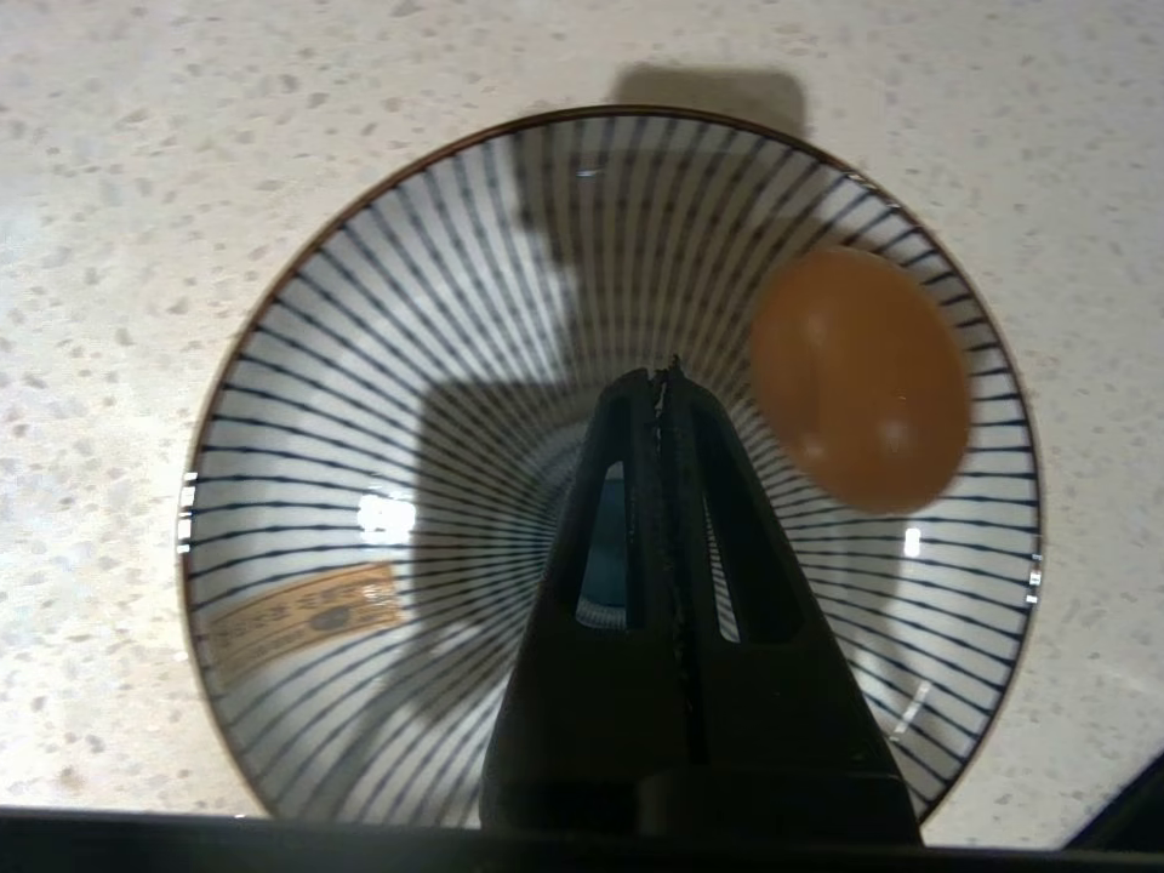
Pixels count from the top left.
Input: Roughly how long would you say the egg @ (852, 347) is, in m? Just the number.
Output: 0.058
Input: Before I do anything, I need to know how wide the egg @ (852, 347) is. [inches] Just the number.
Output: 1.6
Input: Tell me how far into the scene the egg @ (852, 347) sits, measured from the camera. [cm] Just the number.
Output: 15.7
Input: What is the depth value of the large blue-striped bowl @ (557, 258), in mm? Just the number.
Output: 172
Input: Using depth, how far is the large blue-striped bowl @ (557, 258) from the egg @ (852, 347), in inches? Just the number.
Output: 2.6
